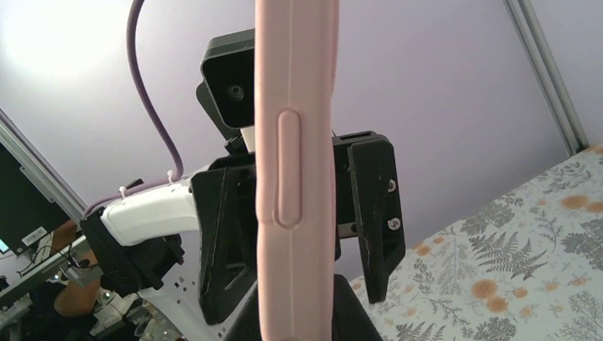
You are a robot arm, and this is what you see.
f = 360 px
Q: Which is at less depth: the point at x=81, y=213 or the point at x=239, y=109? Answer in JSON.
A: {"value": "point at x=239, y=109"}
Q: Please tell me the depth of the point at x=403, y=208 as seen from the camera. [cm] Answer in JSON.
A: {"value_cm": 83.9}
Q: I'd like the distance from the camera to the point at x=252, y=49. [cm] Answer in JSON.
A: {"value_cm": 17.0}
Q: How much is the distance from the point at x=70, y=183 to the point at x=403, y=208? [cm] Answer in JSON.
A: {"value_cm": 76.5}
Q: What depth would a depth sensor at the camera report for the point at x=70, y=183? [cm] Answer in JSON.
A: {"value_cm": 80.3}
Q: How far off is the point at x=390, y=72 from whoever took this picture? [cm] Answer in JSON.
A: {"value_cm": 74.4}
Q: Quick one: depth of the point at x=430, y=30? [cm] Answer in JSON.
A: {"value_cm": 72.0}
